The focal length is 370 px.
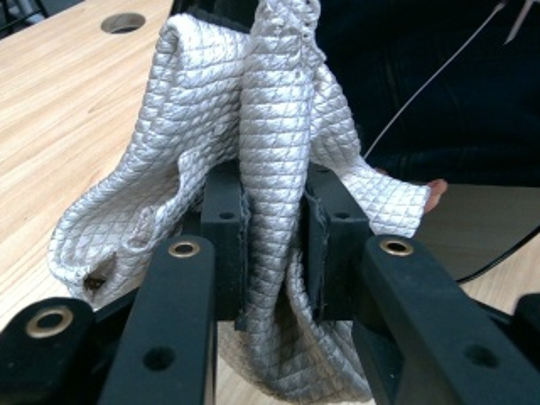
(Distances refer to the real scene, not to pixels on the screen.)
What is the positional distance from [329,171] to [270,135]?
0.02 metres

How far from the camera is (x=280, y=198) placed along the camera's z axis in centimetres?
9.1

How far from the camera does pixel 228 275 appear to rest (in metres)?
0.08

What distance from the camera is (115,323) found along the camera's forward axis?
0.219 feet

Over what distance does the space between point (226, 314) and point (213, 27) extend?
70 millimetres

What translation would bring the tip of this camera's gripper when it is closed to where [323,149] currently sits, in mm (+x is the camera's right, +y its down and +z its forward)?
(19, -11, 3)

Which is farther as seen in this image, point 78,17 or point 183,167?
point 78,17

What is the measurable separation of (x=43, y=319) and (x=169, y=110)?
5.4cm

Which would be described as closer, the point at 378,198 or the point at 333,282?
the point at 333,282

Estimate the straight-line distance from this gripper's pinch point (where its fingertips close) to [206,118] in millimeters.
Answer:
25

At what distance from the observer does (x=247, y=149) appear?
9.2 cm

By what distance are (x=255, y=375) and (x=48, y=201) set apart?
210 mm

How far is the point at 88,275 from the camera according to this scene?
101 mm

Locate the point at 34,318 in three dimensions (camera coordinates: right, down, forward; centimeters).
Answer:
(-3.9, 1.9, 5.7)

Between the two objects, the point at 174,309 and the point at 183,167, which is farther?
the point at 183,167

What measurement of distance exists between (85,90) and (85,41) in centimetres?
9.0

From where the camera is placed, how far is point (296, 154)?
8.9 cm

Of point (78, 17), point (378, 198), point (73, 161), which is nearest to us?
point (378, 198)

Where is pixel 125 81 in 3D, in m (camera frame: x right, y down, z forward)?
(-0.131, -0.110, 0.323)

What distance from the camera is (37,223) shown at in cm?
22.6

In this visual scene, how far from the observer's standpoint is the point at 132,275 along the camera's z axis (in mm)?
101

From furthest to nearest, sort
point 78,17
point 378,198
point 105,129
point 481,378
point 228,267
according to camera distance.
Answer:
1. point 78,17
2. point 105,129
3. point 378,198
4. point 228,267
5. point 481,378

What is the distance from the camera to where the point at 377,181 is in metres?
0.12

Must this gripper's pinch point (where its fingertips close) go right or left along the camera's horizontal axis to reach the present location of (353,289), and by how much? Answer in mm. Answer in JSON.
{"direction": "right", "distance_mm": 22}

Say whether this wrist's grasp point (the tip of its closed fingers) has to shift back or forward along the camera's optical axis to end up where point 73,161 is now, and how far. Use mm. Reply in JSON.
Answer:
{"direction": "forward", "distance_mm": 153}

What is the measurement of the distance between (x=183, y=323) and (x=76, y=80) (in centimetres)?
34.3

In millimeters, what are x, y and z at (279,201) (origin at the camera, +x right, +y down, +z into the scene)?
(2, 0, 91)
